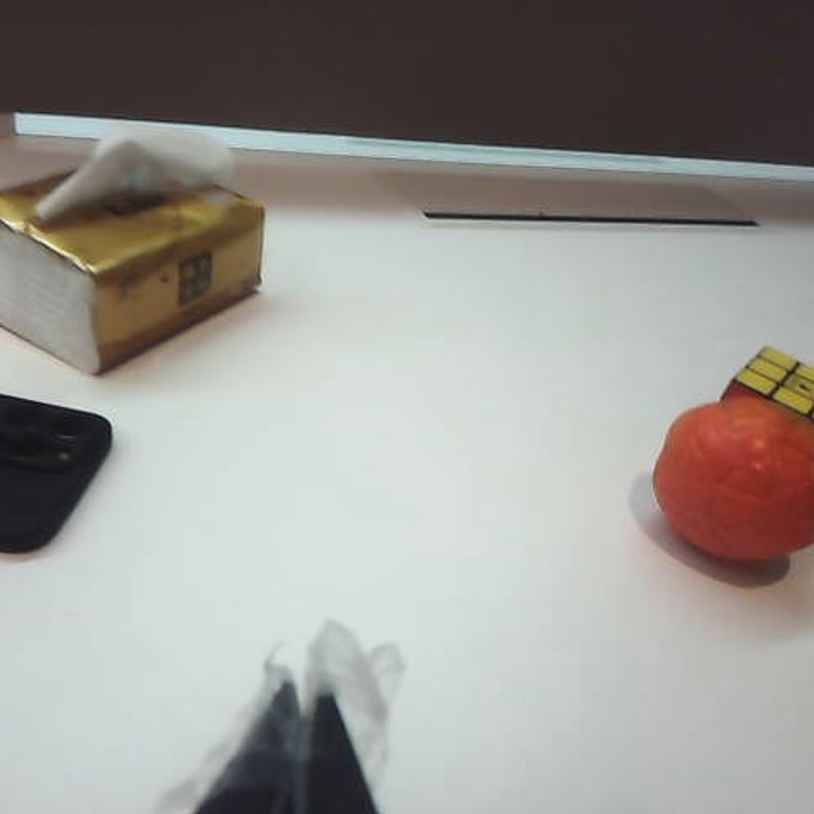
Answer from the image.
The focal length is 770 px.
Q1. Gripper fingertips to the apple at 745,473, straight line: more than 40 centimetres? True or false?
A1. False.

Q2. What horizontal direction, left or right, takes the gold tissue box at 94,284 to the apple in this picture?
A2. right

Q3. Image-space vertical direction of the gold tissue box at 94,284 relative to the apple: up or down?
A3. up

